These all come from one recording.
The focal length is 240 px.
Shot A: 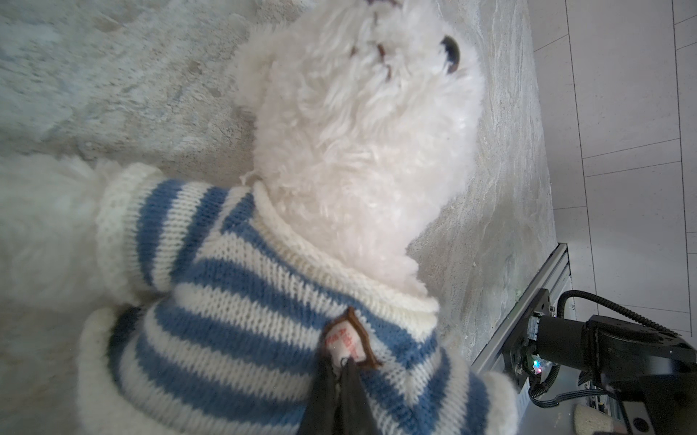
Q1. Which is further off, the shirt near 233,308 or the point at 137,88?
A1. point at 137,88

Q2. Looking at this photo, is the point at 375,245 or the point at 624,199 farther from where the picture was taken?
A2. point at 624,199

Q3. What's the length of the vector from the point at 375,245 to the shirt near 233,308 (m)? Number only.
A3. 0.052

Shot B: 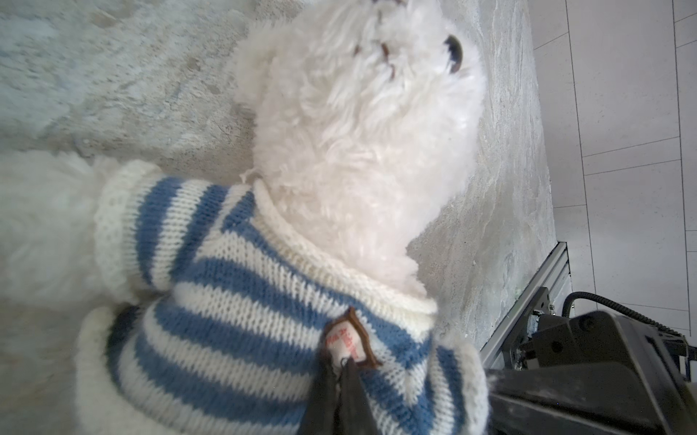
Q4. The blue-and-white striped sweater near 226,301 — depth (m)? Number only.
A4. 0.075

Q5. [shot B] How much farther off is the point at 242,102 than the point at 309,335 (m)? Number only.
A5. 0.061

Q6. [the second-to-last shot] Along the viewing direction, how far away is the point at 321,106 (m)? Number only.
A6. 0.080

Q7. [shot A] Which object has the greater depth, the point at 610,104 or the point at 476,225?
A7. point at 610,104

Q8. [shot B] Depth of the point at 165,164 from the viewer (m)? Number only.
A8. 0.117

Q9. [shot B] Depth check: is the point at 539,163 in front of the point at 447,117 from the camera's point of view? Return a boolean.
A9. False

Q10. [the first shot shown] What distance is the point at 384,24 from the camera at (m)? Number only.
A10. 0.079

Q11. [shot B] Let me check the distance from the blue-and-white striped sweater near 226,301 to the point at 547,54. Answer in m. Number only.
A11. 0.756

